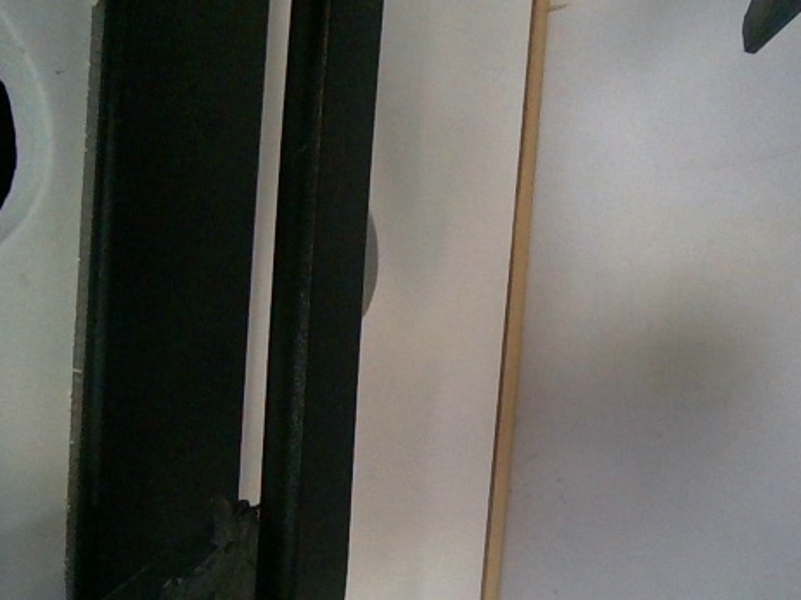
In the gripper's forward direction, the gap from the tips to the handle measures 0.005 m.
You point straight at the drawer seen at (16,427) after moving 0.070 m to the left and 0.020 m up.
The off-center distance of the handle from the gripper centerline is 0.031 m to the left.
